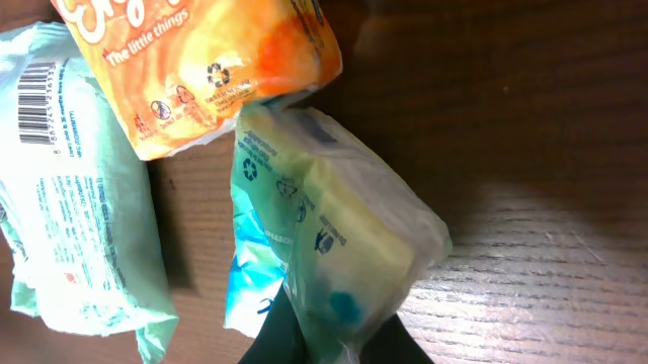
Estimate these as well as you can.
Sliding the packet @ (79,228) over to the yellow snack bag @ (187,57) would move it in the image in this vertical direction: up.
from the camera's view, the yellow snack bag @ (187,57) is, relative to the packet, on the right.
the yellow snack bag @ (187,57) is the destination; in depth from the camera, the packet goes closer
